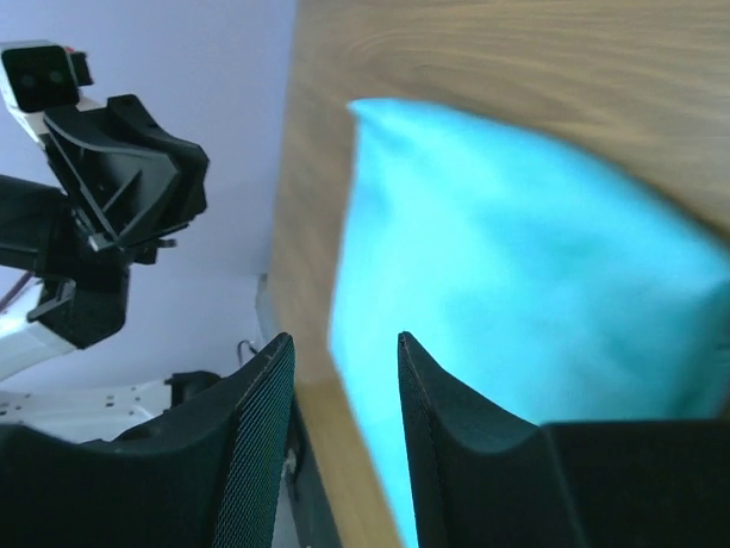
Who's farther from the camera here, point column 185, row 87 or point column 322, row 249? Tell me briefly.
That's point column 185, row 87.
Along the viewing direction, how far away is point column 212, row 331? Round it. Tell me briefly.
Roughly 35 in from the viewpoint.
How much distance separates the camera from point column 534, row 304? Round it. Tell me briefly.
6 in.
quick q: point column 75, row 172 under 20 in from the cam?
yes
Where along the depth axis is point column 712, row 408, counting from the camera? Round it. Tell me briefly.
Point column 712, row 408 sits about 5 in away.
